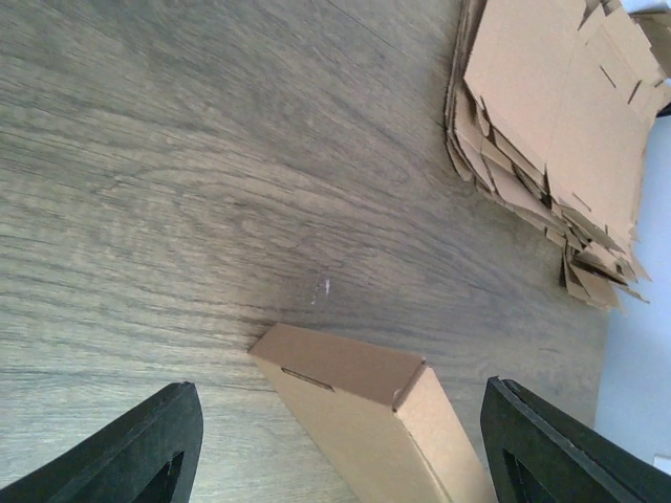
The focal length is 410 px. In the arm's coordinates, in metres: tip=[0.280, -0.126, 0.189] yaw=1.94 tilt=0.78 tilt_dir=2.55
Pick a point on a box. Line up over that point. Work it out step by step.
Box: pixel (371, 403)
Spot straight below the gripper: (144, 313)
Error right in the image ~ 0.069 m
Error up in the image ~ -0.037 m
Image right, in the arm's axes = (cos(yaw), sin(yaw)) = (cos(1.94), sin(1.94)) = (-0.361, 0.933)
Image up, in the arm's axes = (-sin(yaw), cos(yaw)) = (-0.933, -0.361)
Move = error right * image right + error up * image up = 0.069 * (-0.361, 0.933) + (-0.037) * (-0.933, -0.361) = (0.010, 0.078) m
Target = tip + move = (0.280, -0.126) + (0.010, 0.078) = (0.290, -0.048) m
Distance to move = sqrt(0.010**2 + 0.078**2) = 0.079 m
Lined up before the move (within 0.02 m)? 0.079 >= 0.02, so no
